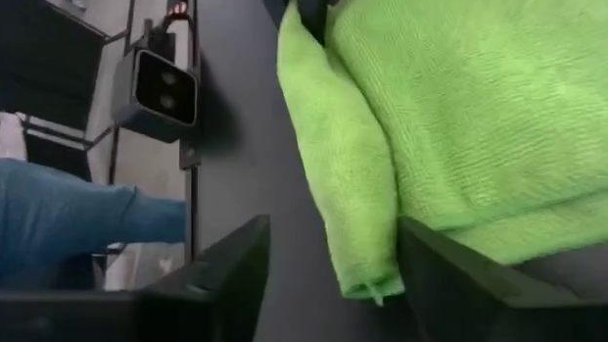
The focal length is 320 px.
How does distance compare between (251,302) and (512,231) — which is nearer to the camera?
(251,302)

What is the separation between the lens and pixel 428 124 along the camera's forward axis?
0.413 feet

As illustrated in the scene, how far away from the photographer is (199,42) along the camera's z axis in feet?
0.830

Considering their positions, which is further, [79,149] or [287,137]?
[79,149]

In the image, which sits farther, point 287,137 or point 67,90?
point 67,90

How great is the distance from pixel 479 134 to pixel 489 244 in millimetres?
40

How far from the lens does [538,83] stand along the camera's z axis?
0.113 meters

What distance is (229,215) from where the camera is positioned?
0.192 meters

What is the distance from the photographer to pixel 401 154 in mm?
123

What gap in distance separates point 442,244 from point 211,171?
0.529ft

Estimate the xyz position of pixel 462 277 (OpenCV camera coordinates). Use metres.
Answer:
(0.034, 0.023, 0.068)

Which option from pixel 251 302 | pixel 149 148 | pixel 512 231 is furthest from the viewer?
pixel 149 148

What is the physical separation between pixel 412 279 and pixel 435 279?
0.013 m

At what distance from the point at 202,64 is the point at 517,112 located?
0.696ft

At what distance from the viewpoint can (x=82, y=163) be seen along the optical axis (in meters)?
2.186

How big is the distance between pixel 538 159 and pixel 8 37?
9.853ft

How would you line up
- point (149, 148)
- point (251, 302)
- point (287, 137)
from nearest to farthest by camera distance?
point (251, 302)
point (287, 137)
point (149, 148)

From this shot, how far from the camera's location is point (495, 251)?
107mm

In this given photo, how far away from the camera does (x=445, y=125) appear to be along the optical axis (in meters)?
0.124

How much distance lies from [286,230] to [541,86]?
125 mm

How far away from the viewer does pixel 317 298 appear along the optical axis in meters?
0.149

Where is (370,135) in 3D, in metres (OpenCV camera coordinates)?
(0.025, -0.013, 0.121)

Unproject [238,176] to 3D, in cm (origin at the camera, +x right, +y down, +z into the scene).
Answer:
(-4.0, 0.4, 19.6)
